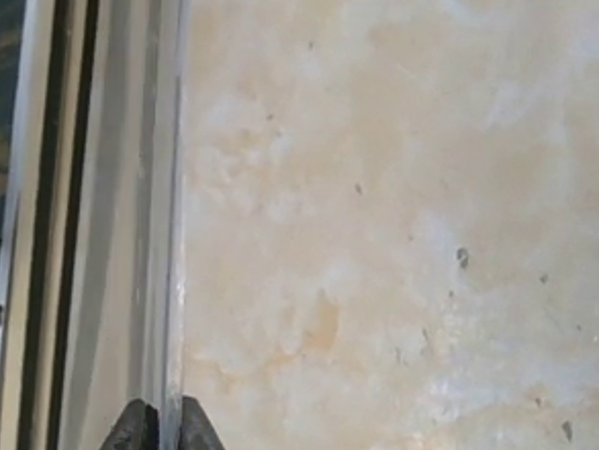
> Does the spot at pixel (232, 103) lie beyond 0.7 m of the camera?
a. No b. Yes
a.
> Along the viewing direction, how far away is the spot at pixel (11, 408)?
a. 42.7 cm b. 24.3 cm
a.
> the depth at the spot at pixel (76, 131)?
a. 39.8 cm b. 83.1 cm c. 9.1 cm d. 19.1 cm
a.
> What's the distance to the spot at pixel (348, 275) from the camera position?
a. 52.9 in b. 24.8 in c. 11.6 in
c.
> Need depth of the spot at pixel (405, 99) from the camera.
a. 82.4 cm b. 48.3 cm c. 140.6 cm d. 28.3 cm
d.
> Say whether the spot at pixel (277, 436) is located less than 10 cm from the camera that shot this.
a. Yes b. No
b.
